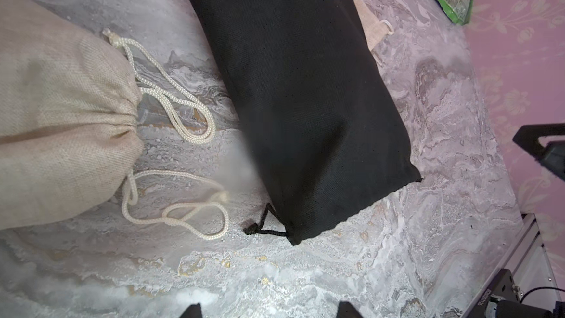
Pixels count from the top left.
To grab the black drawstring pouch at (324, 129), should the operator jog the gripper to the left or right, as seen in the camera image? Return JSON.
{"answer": "right"}
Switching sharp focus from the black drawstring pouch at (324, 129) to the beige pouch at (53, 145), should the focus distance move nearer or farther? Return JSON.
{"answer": "nearer"}
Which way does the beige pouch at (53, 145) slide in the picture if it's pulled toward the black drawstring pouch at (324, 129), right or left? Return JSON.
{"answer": "right"}
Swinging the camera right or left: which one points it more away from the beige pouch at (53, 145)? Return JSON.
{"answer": "right"}
